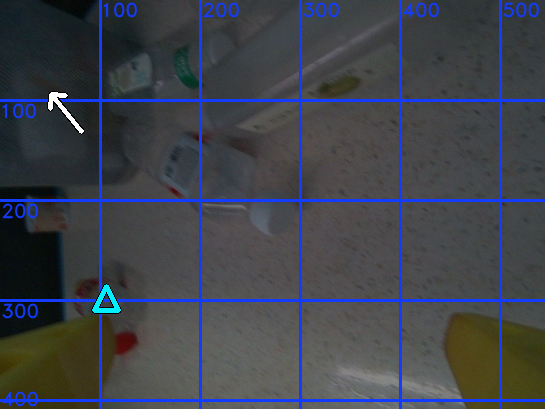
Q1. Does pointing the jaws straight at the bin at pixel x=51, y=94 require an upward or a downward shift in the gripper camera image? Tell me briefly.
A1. Up, in the image.

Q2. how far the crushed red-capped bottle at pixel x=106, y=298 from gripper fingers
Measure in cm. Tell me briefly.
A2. My estimate: 41.1cm.

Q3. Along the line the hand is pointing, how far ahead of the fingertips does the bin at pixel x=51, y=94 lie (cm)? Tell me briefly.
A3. Around 28.5cm forward.

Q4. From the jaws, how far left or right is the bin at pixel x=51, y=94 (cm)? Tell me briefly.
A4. 23.0cm left.

